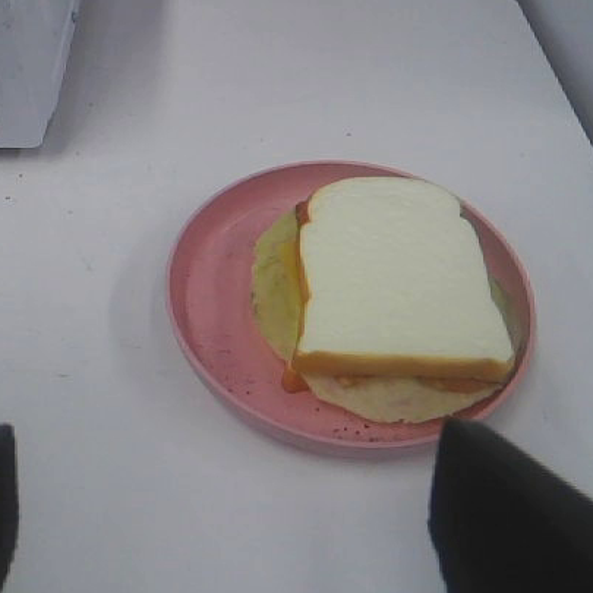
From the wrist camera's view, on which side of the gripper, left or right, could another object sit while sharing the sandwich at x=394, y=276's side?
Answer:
right
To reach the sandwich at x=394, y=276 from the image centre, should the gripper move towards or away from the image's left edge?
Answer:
away from
